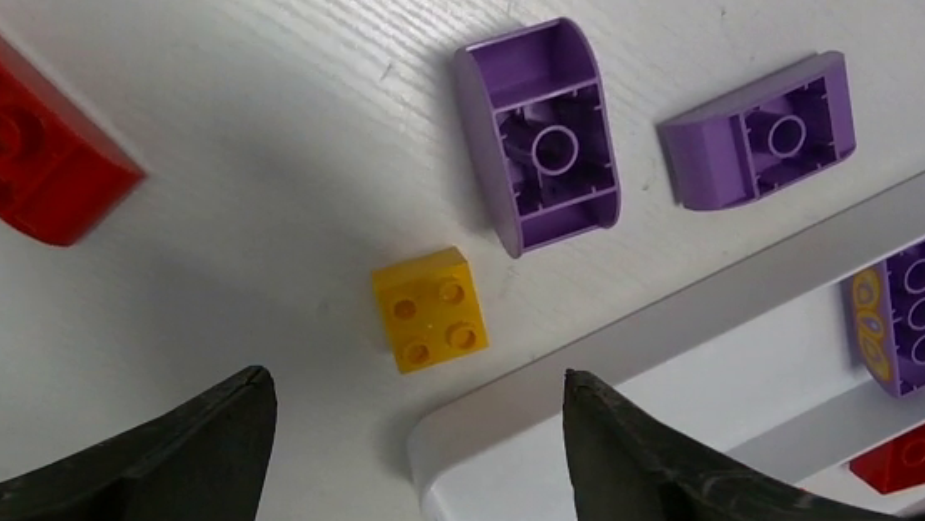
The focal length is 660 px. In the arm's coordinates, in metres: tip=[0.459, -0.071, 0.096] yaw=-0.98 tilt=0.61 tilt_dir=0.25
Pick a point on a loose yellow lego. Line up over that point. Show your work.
Loose yellow lego: at (428, 309)
Spot straight below the gripper: (379, 302)
Gap right in the image ~ 0.016 m
Gap up in the image ~ -0.003 m
Image right, in the arm's axes = (cos(yaw), sin(yaw)) = (cos(-0.98), sin(-0.98)) = (0.557, -0.830)
Image up, in the arm's axes = (-sin(yaw), cos(yaw)) = (0.830, 0.557)
Move = gap right * image right + gap up * image up = 0.016 * (0.557, -0.830) + (-0.003) * (0.830, 0.557) = (0.006, -0.015) m
Target = tip + move = (0.459, -0.071) + (0.006, -0.015) = (0.465, -0.086) m
Length of the move = sqrt(0.006**2 + (-0.015)**2) = 0.016 m
Lined up to begin with (within 0.02 m)? 0.016 < 0.02, so yes
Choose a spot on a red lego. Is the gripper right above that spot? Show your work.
Red lego: at (19, 146)
Spot straight below the gripper: (379, 302)
Gap right in the image ~ -0.096 m
Gap up in the image ~ 0.050 m
Image right, in the arm's axes = (cos(yaw), sin(yaw)) = (cos(-0.98), sin(-0.98)) = (0.557, -0.830)
Image up, in the arm's axes = (-sin(yaw), cos(yaw)) = (0.830, 0.557)
Move = gap right * image right + gap up * image up = -0.096 * (0.557, -0.830) + 0.050 * (0.830, 0.557) = (-0.012, 0.108) m
Target = tip + move = (0.459, -0.071) + (-0.012, 0.108) = (0.447, 0.037) m
Length of the move = sqrt((-0.012)**2 + 0.108**2) = 0.109 m
Lined up (within 0.02 m)? 0.109 >= 0.02, so no
